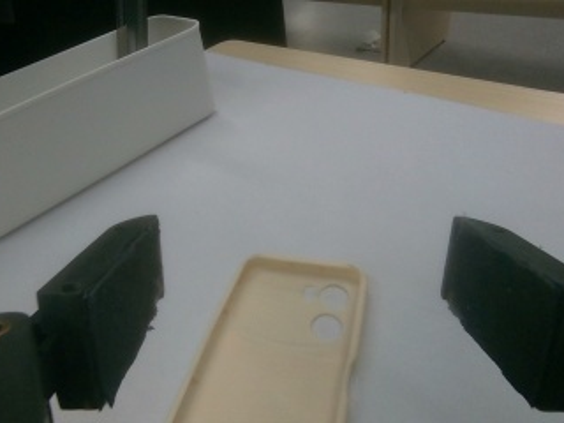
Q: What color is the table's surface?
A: The table has a mostly white surface with a light wood edge.
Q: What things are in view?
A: Beige phone case, white container, black gripper fingers
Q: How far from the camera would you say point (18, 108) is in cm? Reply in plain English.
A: The estimated depth of point (18, 108) from the camera is 28.4 cm.
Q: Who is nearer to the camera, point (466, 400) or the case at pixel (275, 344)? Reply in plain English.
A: When point (466, 400) and the case at pixel (275, 344) are compared by distance to the camera, the closer is point (466, 400).
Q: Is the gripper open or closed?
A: The gripper is open, with its fingers wide apart.
